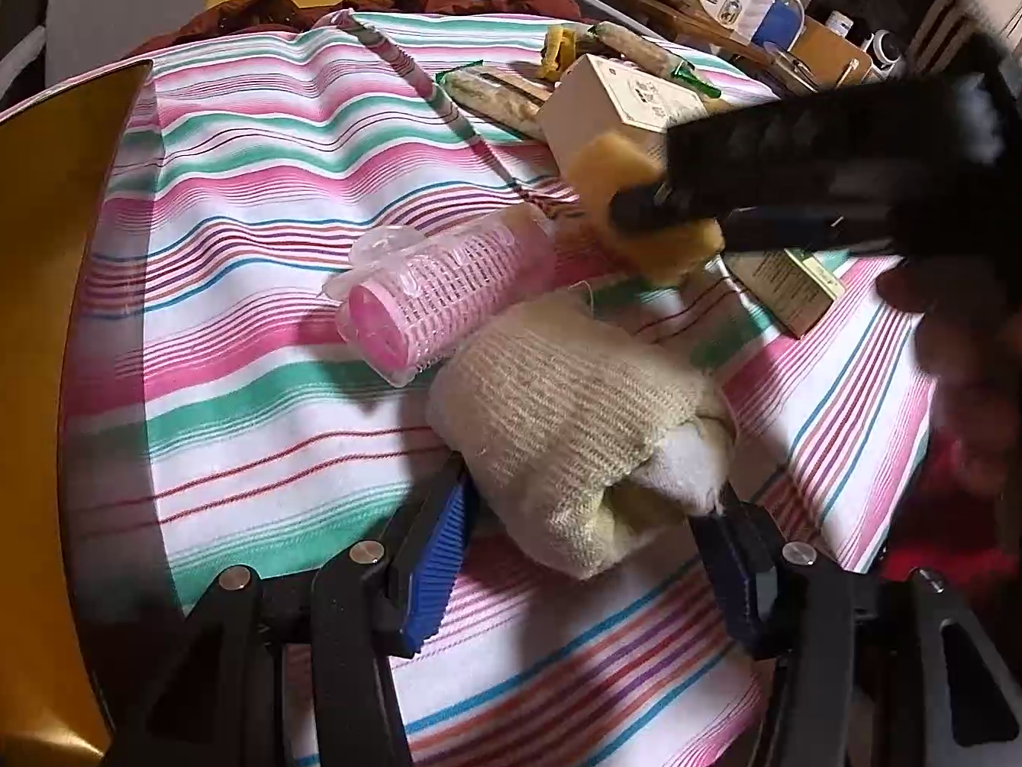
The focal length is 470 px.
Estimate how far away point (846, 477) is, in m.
0.179
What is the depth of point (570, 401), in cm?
9.7
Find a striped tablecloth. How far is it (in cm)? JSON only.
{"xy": [272, 201], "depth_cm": 16.2}
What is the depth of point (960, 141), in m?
0.060
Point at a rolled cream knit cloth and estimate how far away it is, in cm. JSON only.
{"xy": [577, 422], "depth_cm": 9.4}
